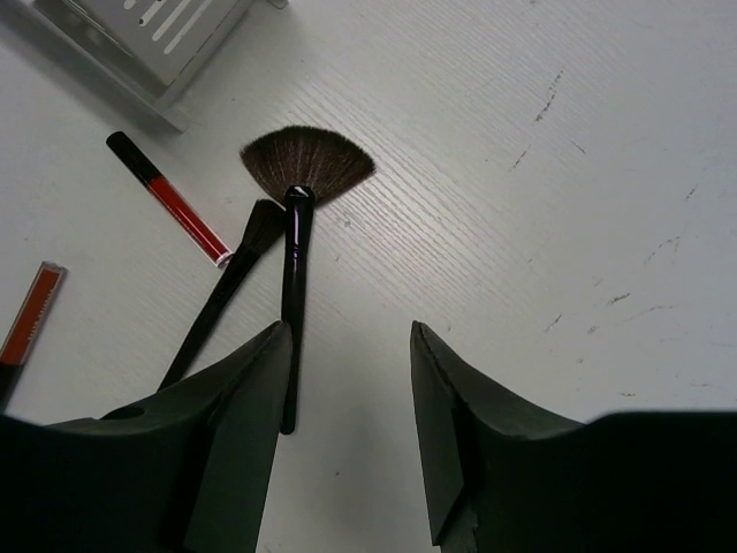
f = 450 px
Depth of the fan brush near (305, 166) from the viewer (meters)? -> 0.278 meters
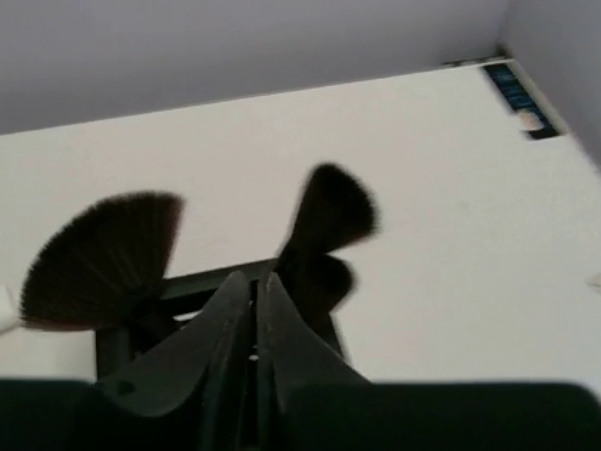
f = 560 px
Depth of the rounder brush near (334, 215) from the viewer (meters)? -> 0.230 meters
